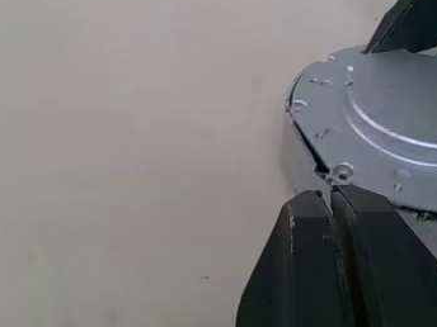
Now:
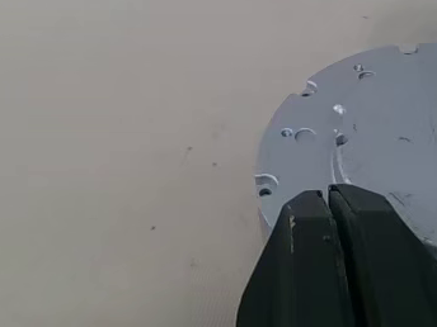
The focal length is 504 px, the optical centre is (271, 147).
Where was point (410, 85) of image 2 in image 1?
[389, 136]
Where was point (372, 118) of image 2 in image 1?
[351, 159]
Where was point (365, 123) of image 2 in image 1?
[343, 163]
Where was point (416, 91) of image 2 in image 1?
[392, 142]
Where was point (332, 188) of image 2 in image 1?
on the gripper
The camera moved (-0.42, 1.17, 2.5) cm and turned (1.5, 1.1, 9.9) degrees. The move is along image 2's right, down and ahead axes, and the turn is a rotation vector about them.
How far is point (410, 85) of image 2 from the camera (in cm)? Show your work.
Match in image 1: (389, 136)
Lens distortion: small
Corrected for the turn = (389, 136) rotated by (-1.5, -1.1, -9.9) degrees = (376, 130)
Shift in y = 130 − 85 = 45 px
Pixels from centre = 130 − 147 = -17 px
Depth = (focal length × move down − pixels from centre × move ahead) ÷ shift = (504 × 1.17 − (-17) × 2.5) ÷ 45 = (589.68 − (-42.5)) ÷ 45 = 632.18 ÷ 45 = 14.0 cm
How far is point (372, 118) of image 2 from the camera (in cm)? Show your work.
Match in image 1: (351, 159)
Lens distortion: small
Corrected for the turn = (351, 159) rotated by (-1.5, -1.1, -9.9) degrees = (343, 159)
Shift in y = 159 − 118 = 41 px
Pixels from centre = 159 − 147 = 12 px
Depth = (focal length × move down − pixels from centre × move ahead) ÷ shift = (504 × 1.17 − 12 × 2.5) ÷ 41 = (589.68 − 30) ÷ 41 = 559.68 ÷ 41 = 13.7 cm
